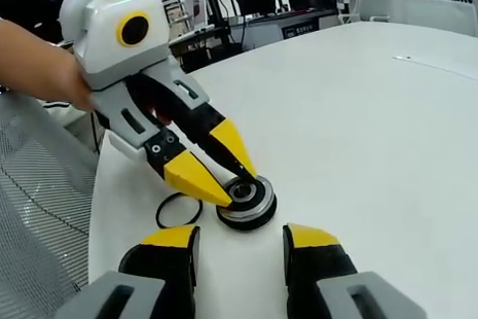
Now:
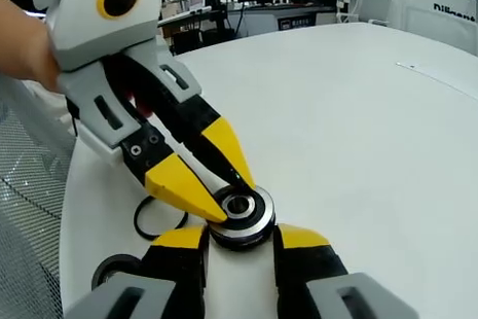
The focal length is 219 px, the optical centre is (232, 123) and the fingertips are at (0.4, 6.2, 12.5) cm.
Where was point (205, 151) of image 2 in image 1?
[213, 148]
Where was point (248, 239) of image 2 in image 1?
[252, 221]
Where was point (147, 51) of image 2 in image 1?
[162, 70]
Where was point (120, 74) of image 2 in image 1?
[141, 90]
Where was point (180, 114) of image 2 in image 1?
[191, 118]
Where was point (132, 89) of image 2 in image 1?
[152, 101]
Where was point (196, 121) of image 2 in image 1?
[205, 123]
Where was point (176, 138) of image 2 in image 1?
[190, 139]
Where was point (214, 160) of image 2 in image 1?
[220, 154]
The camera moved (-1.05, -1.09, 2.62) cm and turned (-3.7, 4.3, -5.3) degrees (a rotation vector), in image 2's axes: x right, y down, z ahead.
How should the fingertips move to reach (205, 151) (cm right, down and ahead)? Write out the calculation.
Match in image 1: (213, 148)
Lens distortion: small
With the camera's turn undone = (213, 148) rotated by (3.7, -4.3, 5.3) degrees = (195, 131)
Disparity in y = 131 − 151 = -20 px
Pixels from centre = 131 − 123 = 8 px
Depth = (focal length × move down − pixels from centre × move ahead) / disparity = (219 × (-1.09) − 8 × 2.62) / (-20) = (-238.71 − 20.96) / (-20) = -259.67 / (-20) = 13.0 cm
Right of the camera = (x − centre x) × depth / focal length = (205 − 232) × 13.0 / 219 = -1.6 cm
Down from the camera = (y − centre y) × depth / focal length = (151 − 123) × 13.0 / 219 = 1.7 cm
Offset = (right, down, depth) − fingertips = (-1.6, 1.7, 13.0) − (0.4, 6.2, 12.5) = (-2.0, -4.5, 0.5) cm
Would the fingertips close on that exact spot? no
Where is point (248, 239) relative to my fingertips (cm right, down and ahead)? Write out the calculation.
Match in image 1: (252, 221)
Lens distortion: too large to triangulate
Depth by eye ≈ 10.9 cm
Right of the camera ≈ 0.9 cm
Down from the camera ≈ 6.4 cm
Offset = (right, down, depth) − fingertips = (0.9, 6.4, 10.9) − (0.4, 6.2, 12.5) = (0.5, 0.2, -1.6) cm
Would the fingertips close on that exact spot? yes
